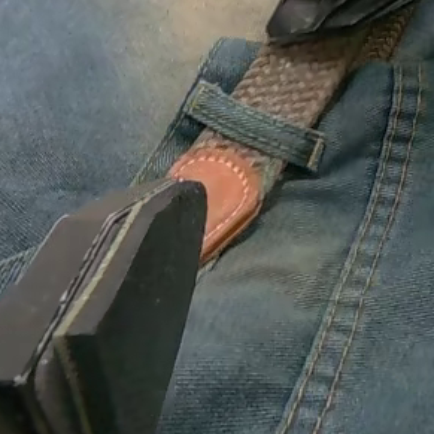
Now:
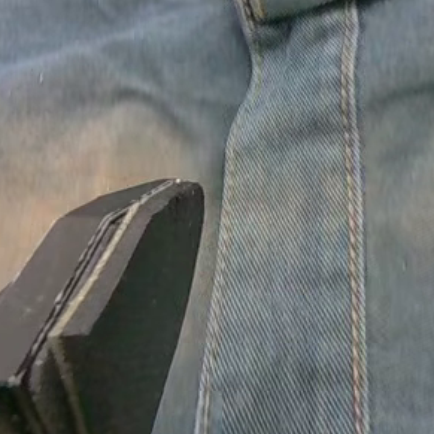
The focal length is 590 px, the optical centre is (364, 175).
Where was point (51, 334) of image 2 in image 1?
on the gripper
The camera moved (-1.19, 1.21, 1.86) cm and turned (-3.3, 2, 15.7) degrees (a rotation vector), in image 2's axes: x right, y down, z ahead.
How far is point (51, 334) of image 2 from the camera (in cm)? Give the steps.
Same point in image 1: it moves with the camera, so can't triangulate
Depth ~ 5.2 cm
